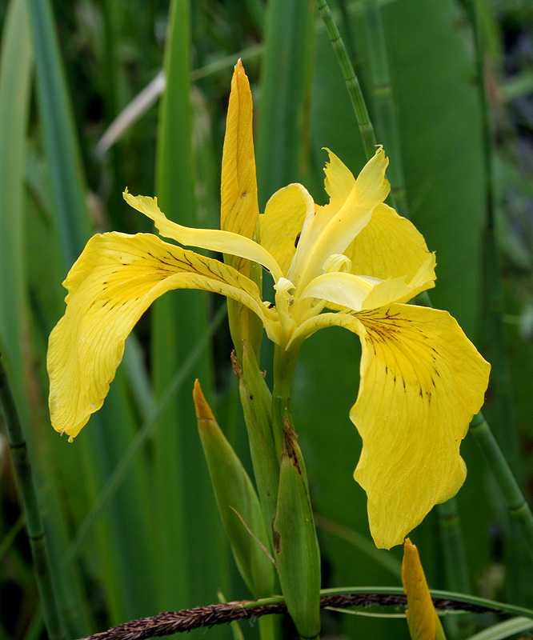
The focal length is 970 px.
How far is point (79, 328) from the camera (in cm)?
19.8
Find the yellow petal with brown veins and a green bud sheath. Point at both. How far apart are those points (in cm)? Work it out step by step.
Yellow petal with brown veins: pixel (118, 311), depth ≈ 19.9 cm
Green bud sheath: pixel (236, 503), depth ≈ 22.3 cm
Difference in the image plane ≈ 5.0 cm
Depth difference = 22.3 - 19.9 = 2.4 cm
Distance = √(difference in the image plane² + depth difference²) = √(5.0² + 2.4²) = 5.5 cm
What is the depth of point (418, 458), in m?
0.18
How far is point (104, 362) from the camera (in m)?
0.19
